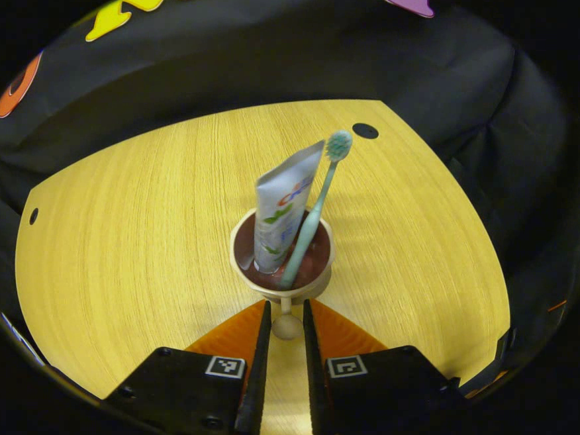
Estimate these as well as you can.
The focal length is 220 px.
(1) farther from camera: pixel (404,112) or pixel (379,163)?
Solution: pixel (404,112)
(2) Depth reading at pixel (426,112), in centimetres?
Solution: approximately 36.6 cm
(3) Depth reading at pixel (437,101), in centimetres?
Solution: approximately 33.8 cm
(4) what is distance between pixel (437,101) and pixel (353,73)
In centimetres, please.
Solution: approximately 22.6 cm
